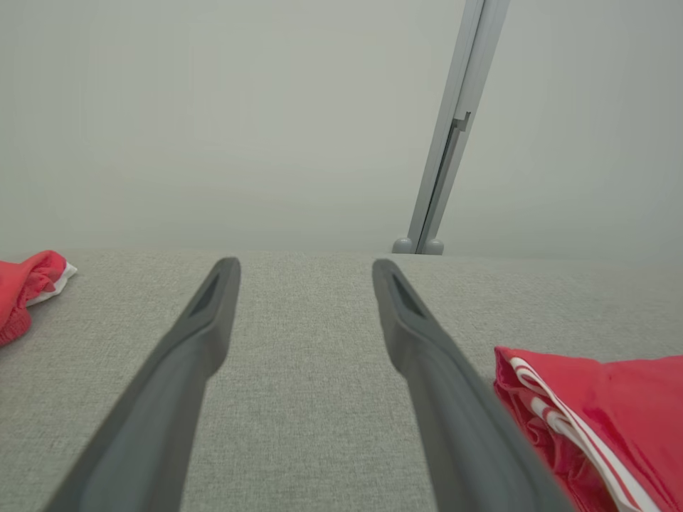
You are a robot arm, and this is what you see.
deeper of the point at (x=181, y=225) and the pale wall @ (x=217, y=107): the point at (x=181, y=225)
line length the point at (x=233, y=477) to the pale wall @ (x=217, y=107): 56.1 centimeters
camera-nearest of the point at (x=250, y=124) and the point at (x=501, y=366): the point at (x=501, y=366)
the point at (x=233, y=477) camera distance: 18.9 centimeters
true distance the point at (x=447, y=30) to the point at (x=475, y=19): 4.7 centimeters
